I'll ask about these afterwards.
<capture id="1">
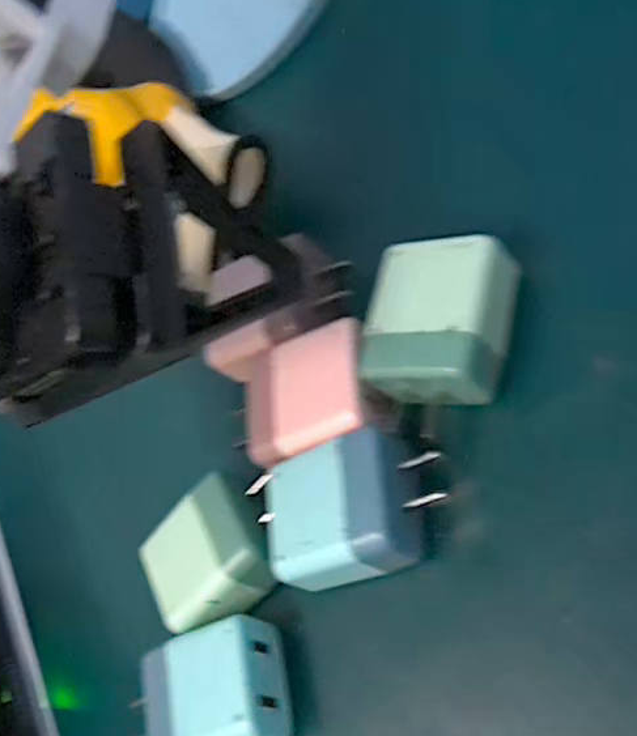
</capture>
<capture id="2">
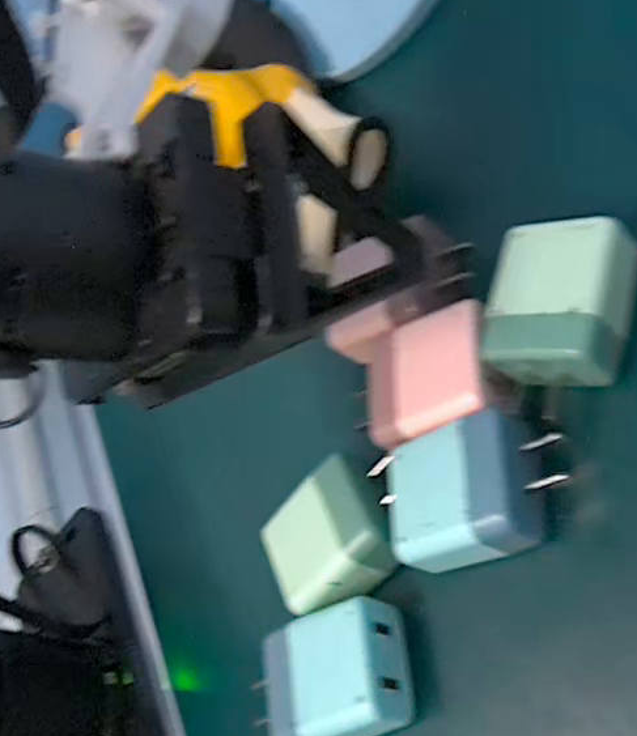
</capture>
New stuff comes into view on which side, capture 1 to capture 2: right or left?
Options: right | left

left

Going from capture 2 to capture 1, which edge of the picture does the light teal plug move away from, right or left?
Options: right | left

right

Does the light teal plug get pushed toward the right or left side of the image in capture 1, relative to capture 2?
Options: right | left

left

